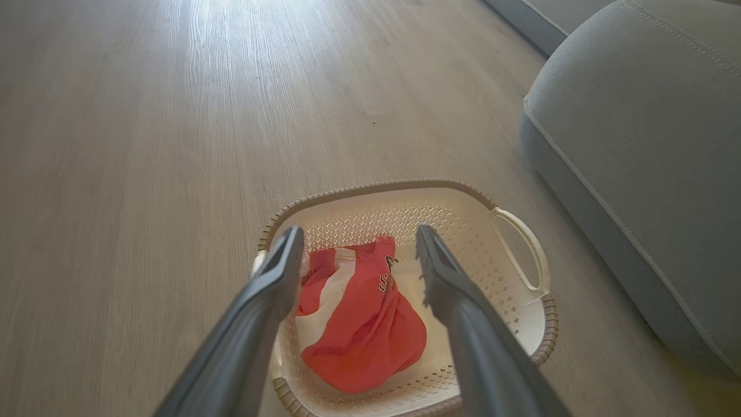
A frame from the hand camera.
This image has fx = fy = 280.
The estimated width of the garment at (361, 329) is 14.2 cm.
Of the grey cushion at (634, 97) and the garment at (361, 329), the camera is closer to the garment.
